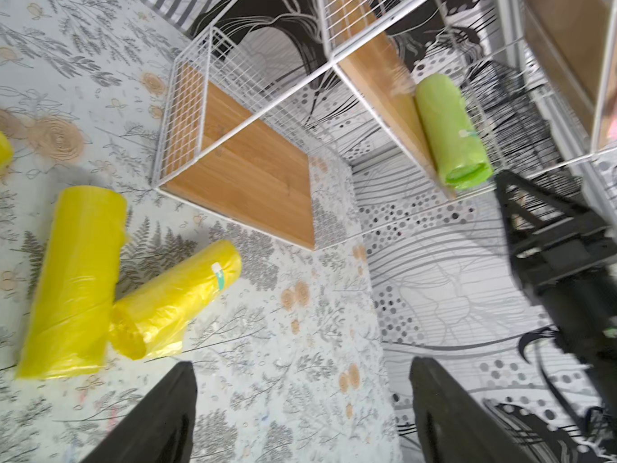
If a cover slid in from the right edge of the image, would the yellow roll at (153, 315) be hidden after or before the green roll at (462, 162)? After.
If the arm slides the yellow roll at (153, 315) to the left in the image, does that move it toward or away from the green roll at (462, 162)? Away from.
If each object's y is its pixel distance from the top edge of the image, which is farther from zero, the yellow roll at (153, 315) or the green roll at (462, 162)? The yellow roll.
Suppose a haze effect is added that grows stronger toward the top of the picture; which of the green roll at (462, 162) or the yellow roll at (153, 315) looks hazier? The green roll.
